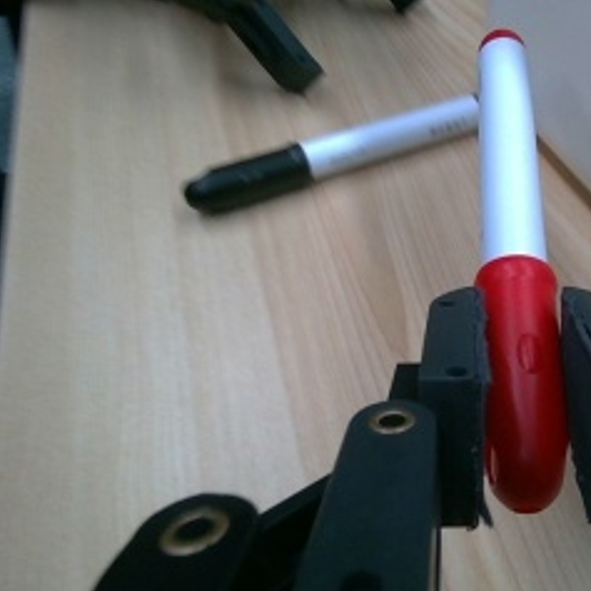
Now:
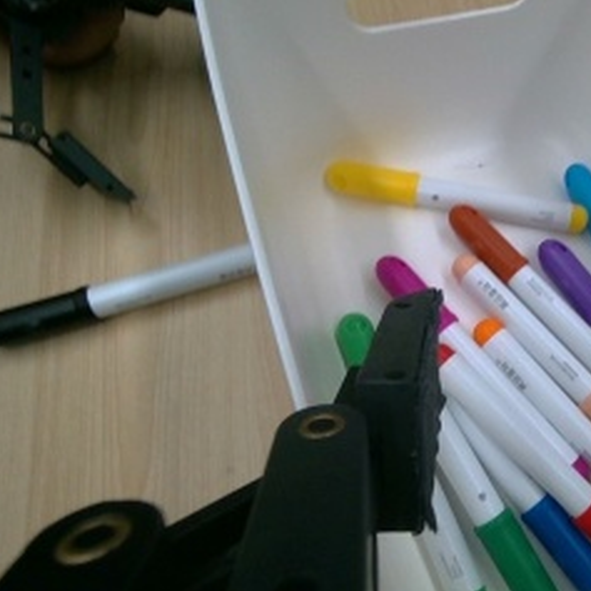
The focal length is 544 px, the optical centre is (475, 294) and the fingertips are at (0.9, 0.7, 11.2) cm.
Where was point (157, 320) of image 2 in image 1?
[368, 184]
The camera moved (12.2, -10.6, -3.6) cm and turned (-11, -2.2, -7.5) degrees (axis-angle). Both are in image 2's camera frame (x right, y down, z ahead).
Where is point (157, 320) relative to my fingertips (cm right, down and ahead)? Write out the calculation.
Same point in image 1: (368, 184)
Lens distortion: small
Corrected for the turn = (368, 184) rotated by (11, 2.2, 7.5) degrees = (407, 58)
Disparity in y = 58 - 320 = -262 px
Pixels from centre = 58 - 294 = -236 px
Depth = (focal length · move down - pixels from centre · move ahead) / disparity = (544 · (-10.6) - (-236) · (-3.6)) / (-262) = (-5766.4 - 849.6) / (-262) = -6616 / (-262) = 25.3 cm
Right of the camera = (x - centre x) · depth / focal length = (157 - 475) · 25.3 / 544 = -14.8 cm
Down from the camera = (y - centre y) · depth / focal length = (320 - 294) · 25.3 / 544 = 1.2 cm
From the fingertips = (right, down, depth) - fingertips = (-14.8, 1.2, 25.3) - (0.9, 0.7, 11.2) = (-15.7, 0.5, 14.1) cm
Between the fingers? no
